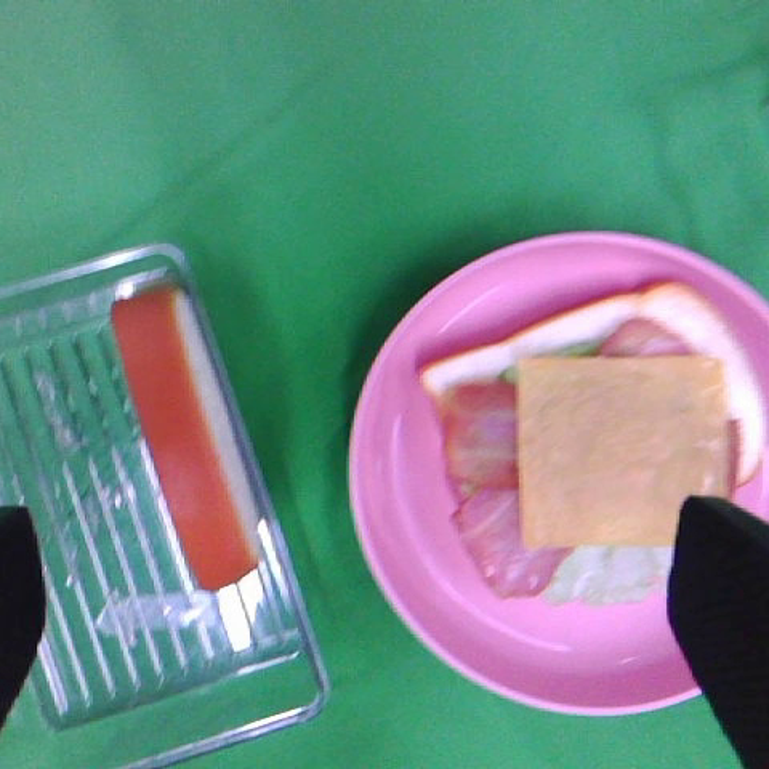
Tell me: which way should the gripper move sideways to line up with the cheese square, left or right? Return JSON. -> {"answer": "right"}
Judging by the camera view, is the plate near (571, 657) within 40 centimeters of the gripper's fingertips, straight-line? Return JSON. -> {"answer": true}
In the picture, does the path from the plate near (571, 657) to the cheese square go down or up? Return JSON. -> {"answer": "up"}
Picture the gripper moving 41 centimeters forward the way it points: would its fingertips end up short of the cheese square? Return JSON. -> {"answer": false}
